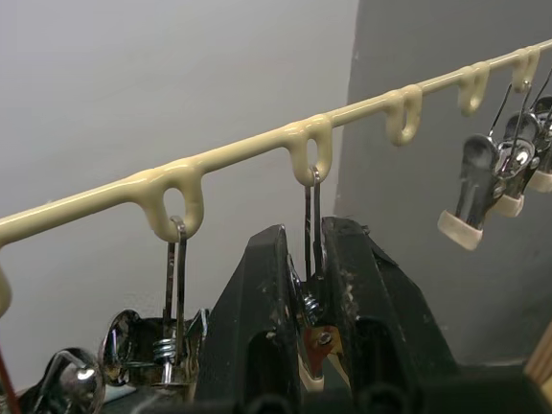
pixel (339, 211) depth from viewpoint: 102.7 centimetres
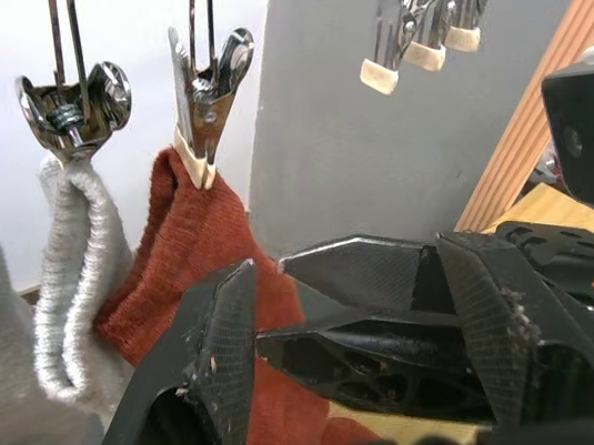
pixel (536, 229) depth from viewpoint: 12.8 centimetres
